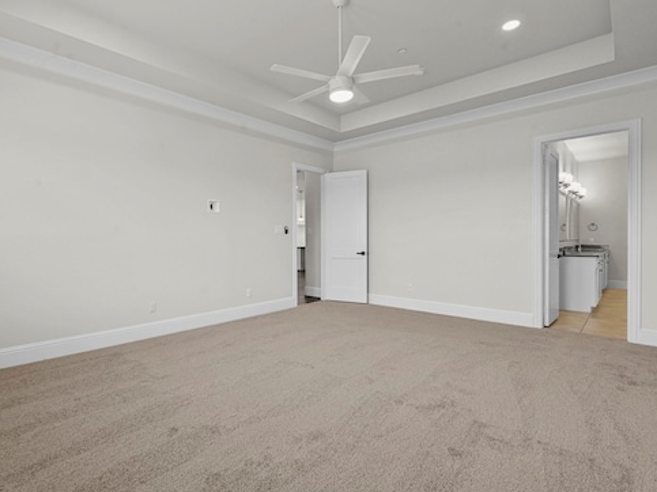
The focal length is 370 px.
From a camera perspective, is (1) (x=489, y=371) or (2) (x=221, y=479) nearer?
(2) (x=221, y=479)

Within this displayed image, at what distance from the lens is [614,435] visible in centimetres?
236

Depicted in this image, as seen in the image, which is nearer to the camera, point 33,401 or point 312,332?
point 33,401

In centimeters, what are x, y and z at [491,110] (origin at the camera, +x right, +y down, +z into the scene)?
(209, -178, 500)

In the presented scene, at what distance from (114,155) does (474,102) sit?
4353mm

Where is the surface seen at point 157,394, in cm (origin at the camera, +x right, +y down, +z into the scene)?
(-128, 110, 260)

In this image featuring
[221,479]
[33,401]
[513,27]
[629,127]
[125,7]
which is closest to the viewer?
[221,479]

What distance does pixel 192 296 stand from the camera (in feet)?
14.6

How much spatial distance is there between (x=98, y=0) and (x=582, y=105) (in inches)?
201

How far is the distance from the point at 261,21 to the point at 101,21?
4.73ft

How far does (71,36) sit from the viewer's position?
2.83 meters

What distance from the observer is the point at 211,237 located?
469 centimetres

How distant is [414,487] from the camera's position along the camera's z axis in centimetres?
179

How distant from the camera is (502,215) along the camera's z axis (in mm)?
5105

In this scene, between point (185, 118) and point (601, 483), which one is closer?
point (601, 483)

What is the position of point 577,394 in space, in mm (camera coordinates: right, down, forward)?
(1784, 1079, 2918)

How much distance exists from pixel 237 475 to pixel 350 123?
17.0ft

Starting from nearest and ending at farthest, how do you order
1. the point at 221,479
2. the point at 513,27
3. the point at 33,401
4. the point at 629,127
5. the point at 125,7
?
the point at 221,479 < the point at 33,401 < the point at 125,7 < the point at 513,27 < the point at 629,127

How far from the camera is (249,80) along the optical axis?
4.37m

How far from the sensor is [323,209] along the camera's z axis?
21.7 feet

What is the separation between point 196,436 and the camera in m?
2.09

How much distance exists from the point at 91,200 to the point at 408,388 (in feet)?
11.3

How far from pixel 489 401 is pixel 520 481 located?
87 centimetres
